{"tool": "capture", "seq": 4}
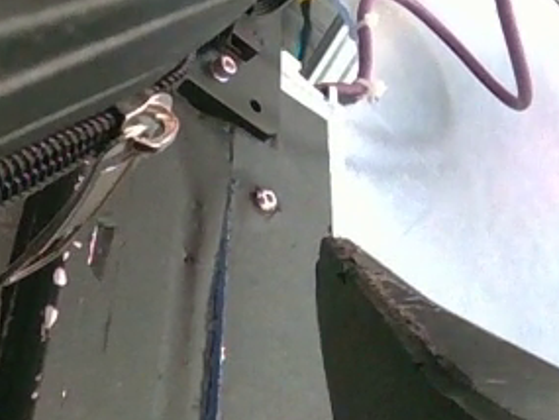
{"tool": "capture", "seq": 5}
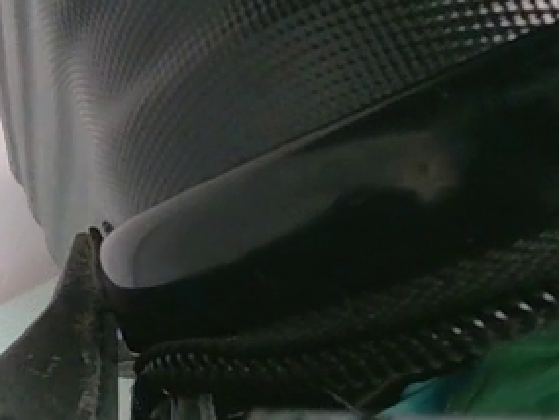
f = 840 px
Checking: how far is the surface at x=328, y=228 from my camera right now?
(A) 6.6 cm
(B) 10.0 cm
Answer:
(B)
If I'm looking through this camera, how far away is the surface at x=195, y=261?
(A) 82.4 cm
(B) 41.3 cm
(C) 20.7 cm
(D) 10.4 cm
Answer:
(D)
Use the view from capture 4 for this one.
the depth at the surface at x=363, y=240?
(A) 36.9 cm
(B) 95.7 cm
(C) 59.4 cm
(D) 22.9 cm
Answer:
(A)
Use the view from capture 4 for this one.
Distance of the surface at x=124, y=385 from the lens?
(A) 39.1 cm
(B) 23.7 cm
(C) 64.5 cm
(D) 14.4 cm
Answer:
(B)
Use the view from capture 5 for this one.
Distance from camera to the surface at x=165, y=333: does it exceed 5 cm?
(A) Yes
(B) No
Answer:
(A)
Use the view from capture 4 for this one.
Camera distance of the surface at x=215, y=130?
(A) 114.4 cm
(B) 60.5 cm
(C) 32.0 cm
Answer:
(C)
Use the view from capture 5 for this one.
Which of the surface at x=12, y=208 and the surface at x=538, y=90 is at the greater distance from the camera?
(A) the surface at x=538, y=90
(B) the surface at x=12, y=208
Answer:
(B)
